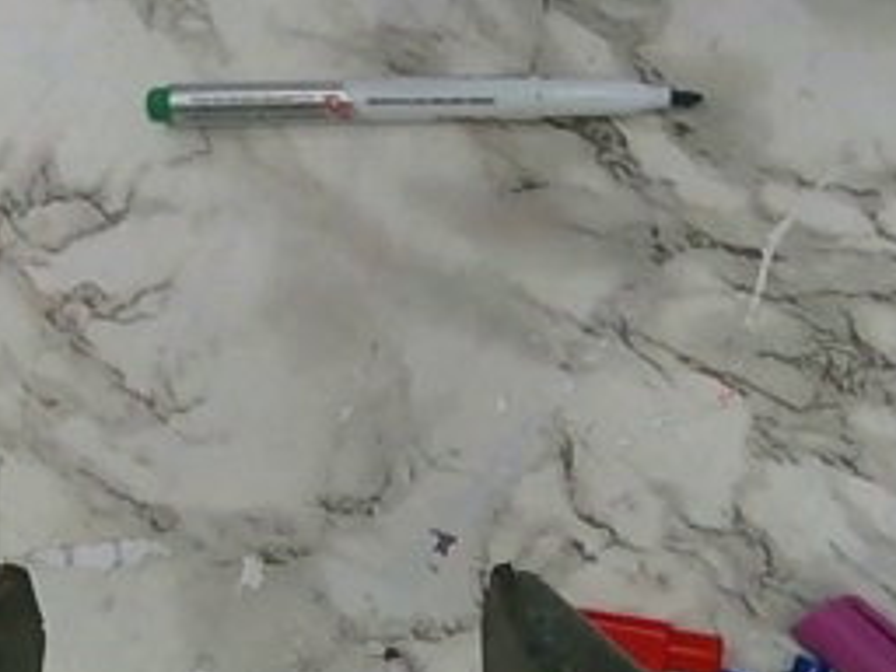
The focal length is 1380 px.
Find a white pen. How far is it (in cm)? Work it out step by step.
Pixel: (372, 99)
Endpoints: (148, 104), (698, 96)
Apparent size = √((698 − 148)² + (104 − 96)²) = 550 px
Real size ≈ 13.3 cm
Depth = focal length × real size / apparent size = 1380 × 13.3 / 550 = 33.4 cm
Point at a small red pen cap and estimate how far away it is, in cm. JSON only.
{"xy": [705, 663], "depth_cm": 27.5}
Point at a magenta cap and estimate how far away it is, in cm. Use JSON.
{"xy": [876, 659], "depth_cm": 26.5}
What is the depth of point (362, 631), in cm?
31.1
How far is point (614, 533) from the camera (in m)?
0.296
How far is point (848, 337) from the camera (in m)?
0.287
